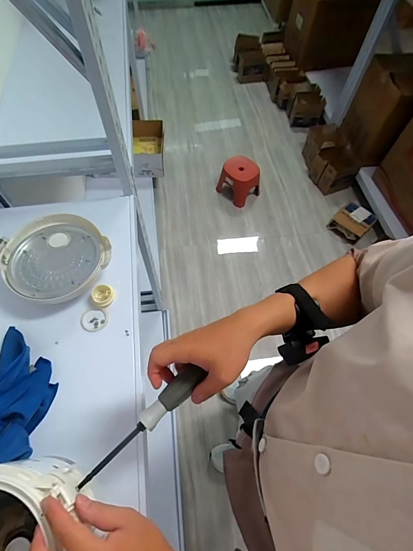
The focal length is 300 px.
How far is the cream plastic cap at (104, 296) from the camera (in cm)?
61.8
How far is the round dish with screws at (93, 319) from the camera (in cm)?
60.7
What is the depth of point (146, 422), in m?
0.353
